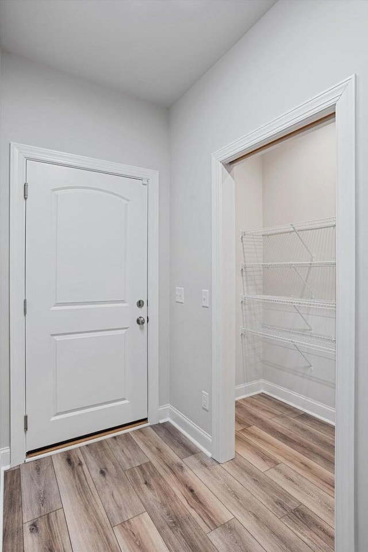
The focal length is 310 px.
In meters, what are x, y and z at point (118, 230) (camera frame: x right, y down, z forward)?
(-0.51, -0.35, 2.38)

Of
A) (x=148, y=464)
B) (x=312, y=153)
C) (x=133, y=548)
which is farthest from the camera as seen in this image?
(x=312, y=153)

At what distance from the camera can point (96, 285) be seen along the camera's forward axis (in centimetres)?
230

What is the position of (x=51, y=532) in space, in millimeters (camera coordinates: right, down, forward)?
(-636, 1234, 1491)

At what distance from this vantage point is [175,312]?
2.57 meters

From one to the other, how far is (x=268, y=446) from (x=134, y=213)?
199cm

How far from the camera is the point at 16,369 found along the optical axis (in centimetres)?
200

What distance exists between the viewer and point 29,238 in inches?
80.8

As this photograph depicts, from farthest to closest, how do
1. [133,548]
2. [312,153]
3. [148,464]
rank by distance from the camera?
[312,153]
[148,464]
[133,548]

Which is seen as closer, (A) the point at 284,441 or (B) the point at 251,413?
(A) the point at 284,441

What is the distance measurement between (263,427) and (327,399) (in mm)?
596

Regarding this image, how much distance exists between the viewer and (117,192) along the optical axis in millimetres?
2375

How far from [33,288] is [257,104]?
178cm

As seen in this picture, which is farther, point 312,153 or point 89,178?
point 312,153

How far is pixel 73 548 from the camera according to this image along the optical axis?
141 centimetres

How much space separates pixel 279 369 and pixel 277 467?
1.15 metres

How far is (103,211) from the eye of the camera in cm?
232

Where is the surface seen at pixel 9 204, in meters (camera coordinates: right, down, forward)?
(-1.11, -0.46, 1.98)

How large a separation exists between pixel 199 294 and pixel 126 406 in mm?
1073

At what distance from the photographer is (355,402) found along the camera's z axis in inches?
48.2

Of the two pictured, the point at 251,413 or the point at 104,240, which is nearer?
the point at 104,240

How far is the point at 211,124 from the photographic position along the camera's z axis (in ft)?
6.93

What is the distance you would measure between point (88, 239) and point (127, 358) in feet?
3.18
